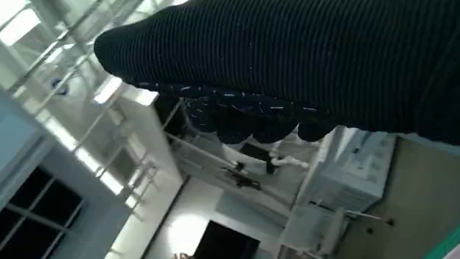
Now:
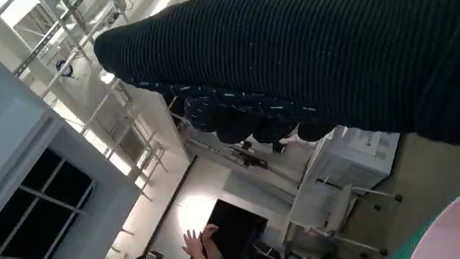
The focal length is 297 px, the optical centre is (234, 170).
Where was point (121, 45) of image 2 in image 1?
on the gripper
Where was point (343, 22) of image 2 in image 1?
on the gripper
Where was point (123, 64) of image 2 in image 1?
on the gripper
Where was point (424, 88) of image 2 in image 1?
on the gripper
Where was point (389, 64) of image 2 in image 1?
on the gripper
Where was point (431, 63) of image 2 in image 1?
on the gripper
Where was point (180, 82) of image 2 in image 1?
on the gripper
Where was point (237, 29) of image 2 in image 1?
moved
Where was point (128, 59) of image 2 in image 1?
on the gripper
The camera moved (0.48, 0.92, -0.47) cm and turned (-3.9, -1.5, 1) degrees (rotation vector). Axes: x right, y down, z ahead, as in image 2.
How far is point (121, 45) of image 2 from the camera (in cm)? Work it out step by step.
Match in image 1: it moves with the camera, so can't triangulate
Estimated depth ≈ 9.7 cm
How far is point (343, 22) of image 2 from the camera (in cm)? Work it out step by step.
Match in image 1: it moves with the camera, so can't triangulate
Estimated depth ≈ 7.5 cm
